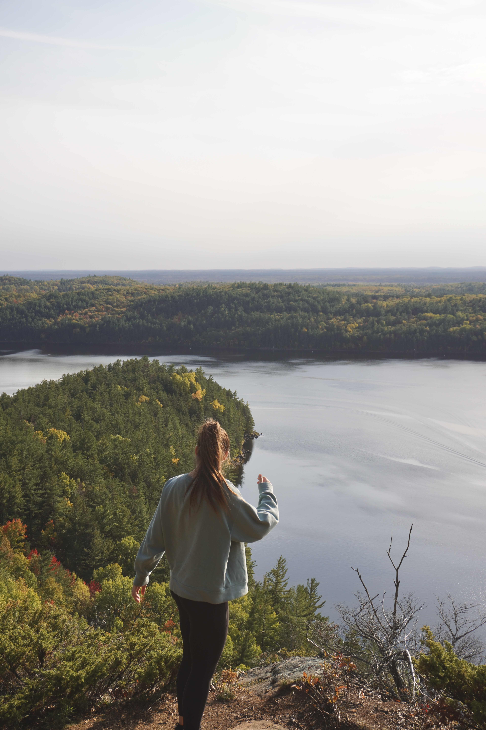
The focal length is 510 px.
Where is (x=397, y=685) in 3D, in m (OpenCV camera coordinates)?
(1.22, 2.53, 4.07)

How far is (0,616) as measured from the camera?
4.46 m

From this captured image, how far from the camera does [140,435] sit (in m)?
28.0

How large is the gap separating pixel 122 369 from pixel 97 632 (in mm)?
40003

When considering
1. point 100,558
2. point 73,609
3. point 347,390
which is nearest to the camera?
point 73,609

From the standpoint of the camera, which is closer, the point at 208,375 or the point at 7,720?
the point at 7,720

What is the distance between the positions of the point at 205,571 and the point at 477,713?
2129 mm

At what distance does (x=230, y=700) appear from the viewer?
3.83m

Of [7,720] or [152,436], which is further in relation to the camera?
[152,436]

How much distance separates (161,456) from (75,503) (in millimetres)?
7831

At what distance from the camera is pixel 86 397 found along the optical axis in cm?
3459

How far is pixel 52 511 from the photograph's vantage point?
19.0 m

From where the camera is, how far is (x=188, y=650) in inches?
107

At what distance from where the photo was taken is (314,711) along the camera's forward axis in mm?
3451

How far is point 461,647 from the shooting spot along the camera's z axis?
709 centimetres

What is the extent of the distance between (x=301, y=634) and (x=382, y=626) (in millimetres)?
9666

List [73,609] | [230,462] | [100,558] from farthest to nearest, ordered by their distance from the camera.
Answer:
[100,558], [73,609], [230,462]

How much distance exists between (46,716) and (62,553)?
1570 centimetres

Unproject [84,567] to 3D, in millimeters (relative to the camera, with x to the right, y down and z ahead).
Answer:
(-5225, 6672, 16953)

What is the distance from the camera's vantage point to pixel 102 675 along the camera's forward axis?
3.56 meters

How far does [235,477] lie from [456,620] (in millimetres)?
19895

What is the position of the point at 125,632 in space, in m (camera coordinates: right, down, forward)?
(-1.00, 2.28, 4.39)
